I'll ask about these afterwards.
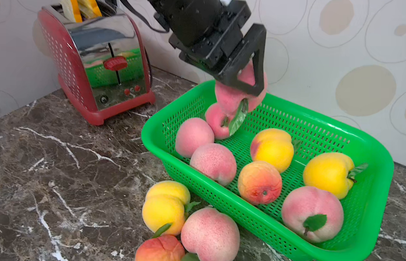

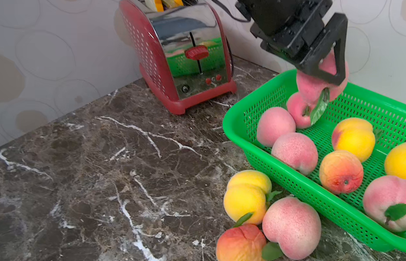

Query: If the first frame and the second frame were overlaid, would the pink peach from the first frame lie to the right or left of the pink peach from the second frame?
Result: Left
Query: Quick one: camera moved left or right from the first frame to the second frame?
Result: Left
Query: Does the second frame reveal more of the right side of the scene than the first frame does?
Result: No
